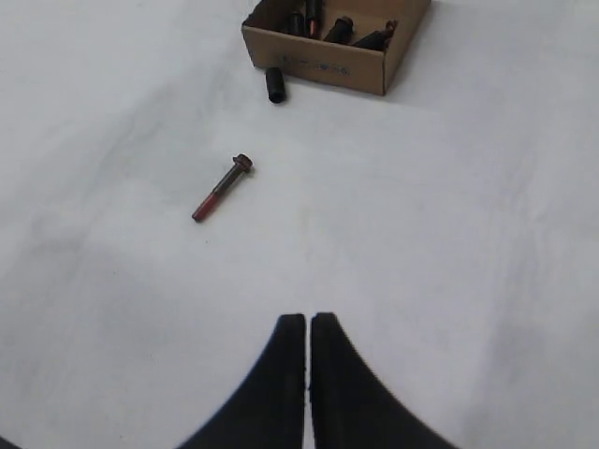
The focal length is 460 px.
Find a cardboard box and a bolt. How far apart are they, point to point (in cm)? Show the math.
Cardboard box: pixel (367, 70), depth ≈ 42.9 cm
Bolt: pixel (241, 166), depth ≈ 41.6 cm
Difference across the image ≈ 14.7 cm
Depth difference = 42.9 - 41.6 = 1.3 cm
Distance = sqrt(difference across the image^2 + depth difference^2) = sqrt(14.7^2 + 1.3^2) = 14.8 cm
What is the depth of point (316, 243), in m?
0.377
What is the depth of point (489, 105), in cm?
42.0
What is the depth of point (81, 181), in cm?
44.7
